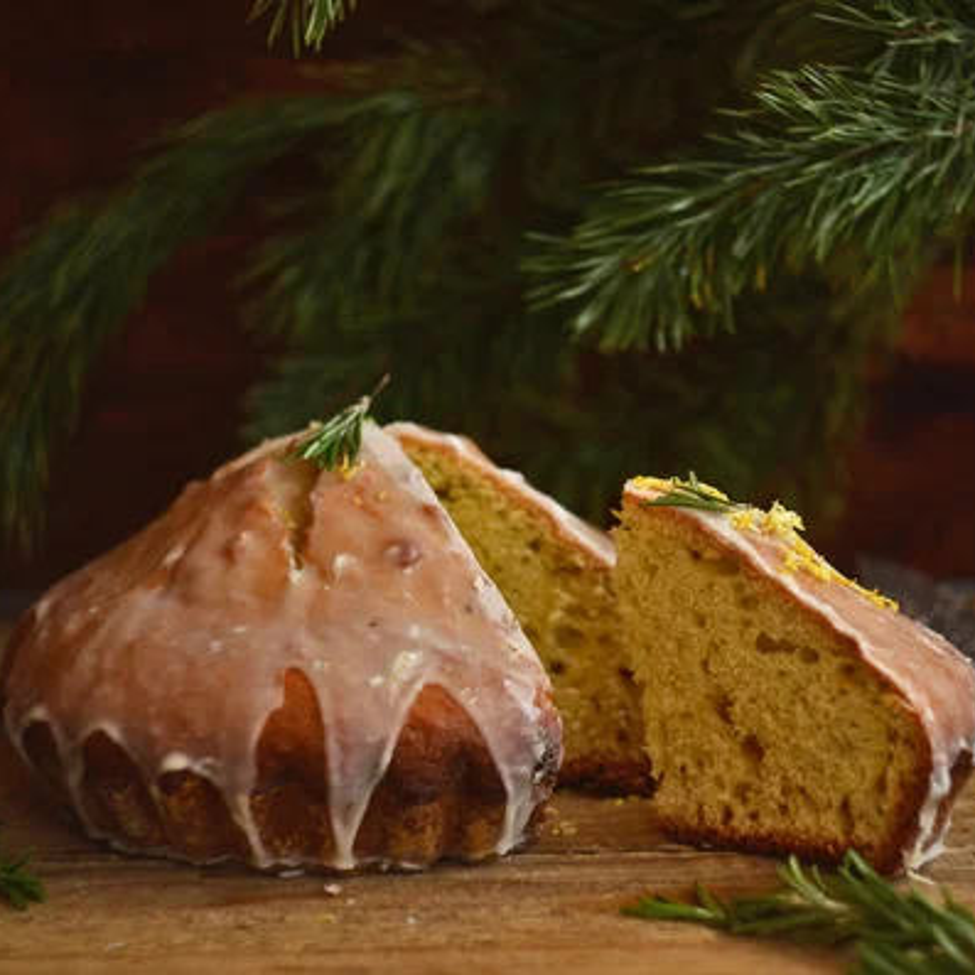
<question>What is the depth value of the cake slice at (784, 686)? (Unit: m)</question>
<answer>0.866 metres</answer>
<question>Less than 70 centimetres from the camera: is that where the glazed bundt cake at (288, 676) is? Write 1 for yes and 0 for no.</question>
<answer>0</answer>
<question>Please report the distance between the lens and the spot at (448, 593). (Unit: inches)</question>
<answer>34.3 inches</answer>
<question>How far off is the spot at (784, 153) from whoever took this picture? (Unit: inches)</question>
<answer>36.7 inches</answer>
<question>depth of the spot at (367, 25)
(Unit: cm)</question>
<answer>106.2 centimetres</answer>
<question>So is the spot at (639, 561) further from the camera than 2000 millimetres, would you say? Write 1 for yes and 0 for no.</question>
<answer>0</answer>
